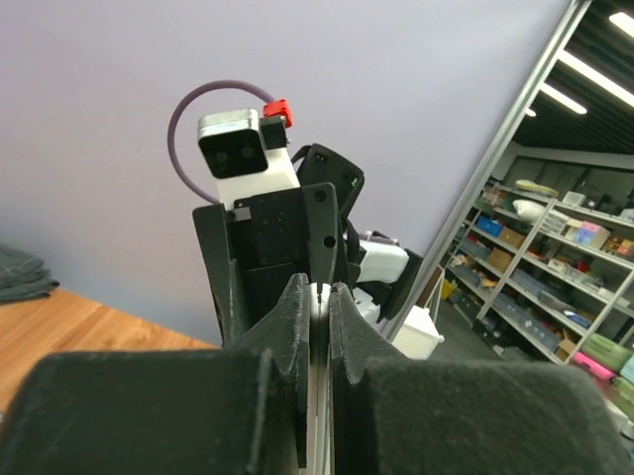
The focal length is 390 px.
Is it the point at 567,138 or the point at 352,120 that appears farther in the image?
the point at 567,138

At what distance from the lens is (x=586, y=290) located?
157.72 inches

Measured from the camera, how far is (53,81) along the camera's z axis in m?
0.676

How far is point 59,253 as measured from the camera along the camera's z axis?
2.487 ft

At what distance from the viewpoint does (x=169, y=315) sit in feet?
2.661

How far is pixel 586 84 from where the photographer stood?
3.854 m

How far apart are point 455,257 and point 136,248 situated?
19.913 feet

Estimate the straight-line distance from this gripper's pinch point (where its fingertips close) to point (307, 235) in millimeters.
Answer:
118

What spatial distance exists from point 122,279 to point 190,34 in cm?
48.8

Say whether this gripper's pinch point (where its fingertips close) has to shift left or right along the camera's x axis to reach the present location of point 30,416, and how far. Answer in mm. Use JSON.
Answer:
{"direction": "left", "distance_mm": 23}

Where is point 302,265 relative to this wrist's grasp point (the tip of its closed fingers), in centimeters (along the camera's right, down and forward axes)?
(-1.3, -0.2, 11.8)

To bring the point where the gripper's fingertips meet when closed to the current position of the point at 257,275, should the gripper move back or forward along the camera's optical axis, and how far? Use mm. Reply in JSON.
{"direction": "forward", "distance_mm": 116}

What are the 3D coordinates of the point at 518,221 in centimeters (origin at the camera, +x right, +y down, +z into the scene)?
(275.7, -28.1, 542.7)

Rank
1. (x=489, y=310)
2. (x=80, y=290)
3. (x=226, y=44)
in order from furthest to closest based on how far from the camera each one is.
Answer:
(x=489, y=310), (x=80, y=290), (x=226, y=44)

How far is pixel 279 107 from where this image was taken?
0.265 meters

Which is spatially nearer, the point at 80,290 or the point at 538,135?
the point at 80,290

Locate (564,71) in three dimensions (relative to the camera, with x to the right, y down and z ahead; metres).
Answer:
(2.410, -1.695, 3.821)

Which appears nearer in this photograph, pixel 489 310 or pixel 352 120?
pixel 352 120

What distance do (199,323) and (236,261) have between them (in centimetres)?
62.7

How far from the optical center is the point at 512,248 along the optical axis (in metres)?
5.064

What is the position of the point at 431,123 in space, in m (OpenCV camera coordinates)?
(0.209, -0.228, 0.746)

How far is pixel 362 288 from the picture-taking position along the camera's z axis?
1.866 ft

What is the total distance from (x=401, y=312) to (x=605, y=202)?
15.975 ft

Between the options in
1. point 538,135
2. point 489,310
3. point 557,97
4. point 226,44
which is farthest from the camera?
point 538,135

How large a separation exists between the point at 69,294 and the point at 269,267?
635 millimetres

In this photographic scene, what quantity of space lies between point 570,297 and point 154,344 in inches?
192.00

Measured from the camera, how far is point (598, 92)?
385.4cm
